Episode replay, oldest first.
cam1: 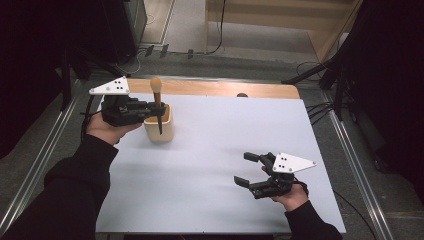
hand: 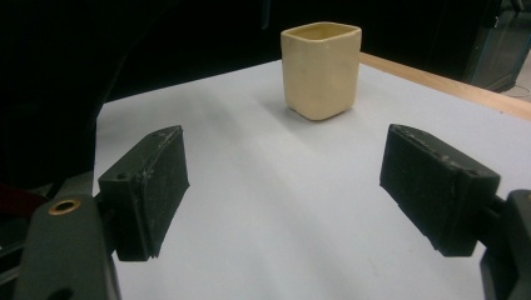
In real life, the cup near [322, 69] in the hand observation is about 14 cm long.
